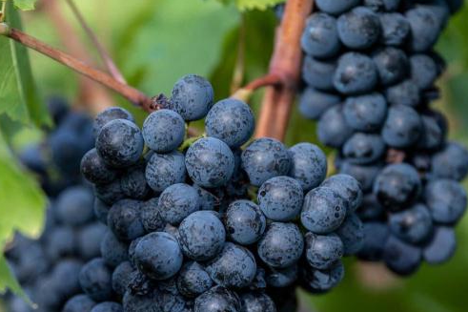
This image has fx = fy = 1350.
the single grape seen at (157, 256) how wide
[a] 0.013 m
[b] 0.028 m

a

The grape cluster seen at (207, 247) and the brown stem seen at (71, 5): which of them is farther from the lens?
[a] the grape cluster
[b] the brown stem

b

